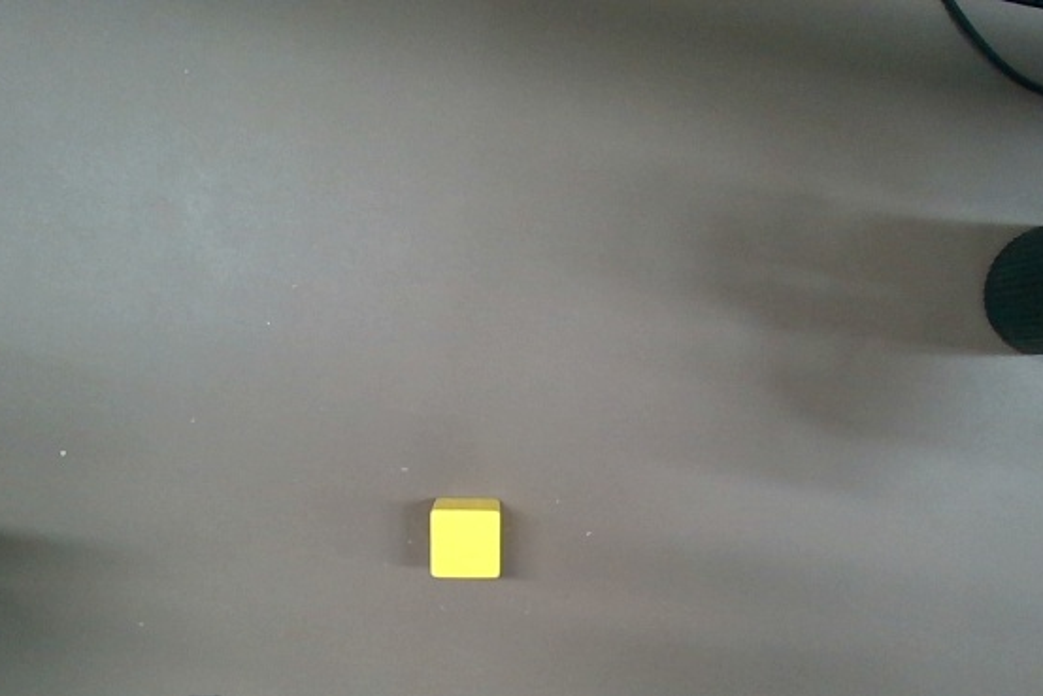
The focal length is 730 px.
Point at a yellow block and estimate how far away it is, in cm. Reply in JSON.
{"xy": [464, 523], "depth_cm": 51.9}
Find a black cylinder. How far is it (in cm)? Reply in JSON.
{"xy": [1040, 281], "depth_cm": 48.0}
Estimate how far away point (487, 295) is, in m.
0.548
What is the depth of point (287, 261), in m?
0.546
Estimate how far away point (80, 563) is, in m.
0.577
